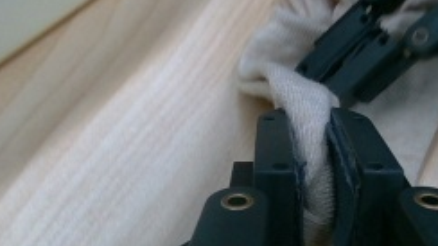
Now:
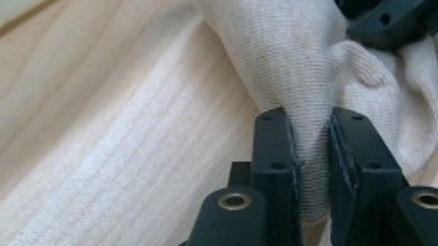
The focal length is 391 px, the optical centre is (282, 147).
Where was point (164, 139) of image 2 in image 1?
[207, 65]
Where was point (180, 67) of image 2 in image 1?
[214, 20]
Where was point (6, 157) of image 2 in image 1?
[105, 76]
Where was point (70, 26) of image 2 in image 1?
out of view
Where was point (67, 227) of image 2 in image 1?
[150, 116]
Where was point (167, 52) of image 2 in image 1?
[205, 11]
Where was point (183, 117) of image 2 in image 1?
[219, 52]
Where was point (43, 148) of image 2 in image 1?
[129, 71]
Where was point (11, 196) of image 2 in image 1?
[112, 99]
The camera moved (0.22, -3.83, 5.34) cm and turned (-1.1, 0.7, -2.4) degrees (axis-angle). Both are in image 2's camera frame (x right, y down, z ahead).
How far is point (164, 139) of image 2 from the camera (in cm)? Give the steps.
Same point in image 1: (207, 65)
Lens distortion: small
With the camera's turn undone = (207, 65) rotated by (1.1, -0.7, 2.4) degrees = (205, 54)
Shift in y = 54 - 139 = -85 px
Pixels from centre = 54 - 147 = -93 px
Depth = (focal length * move down - pixels from centre * move ahead) / shift = (391 * (-3.83) - (-93) * 5.34) / (-85) = (-1497.53 - (-496.62)) / (-85) = -1000.91 / (-85) = 11.8 cm
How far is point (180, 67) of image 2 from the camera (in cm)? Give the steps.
Same point in image 1: (214, 20)
Lens distortion: small
With the camera's turn undone = (214, 20) rotated by (1.1, -0.7, 2.4) degrees = (214, 9)
Shift in y = 9 - 67 = -58 px
Pixels from centre = 9 - 147 = -138 px
Depth = (focal length * move down - pixels from centre * move ahead) / shift = (391 * (-3.83) - (-138) * 5.34) / (-58) = (-1497.53 - (-736.92)) / (-58) = -760.61 / (-58) = 13.1 cm
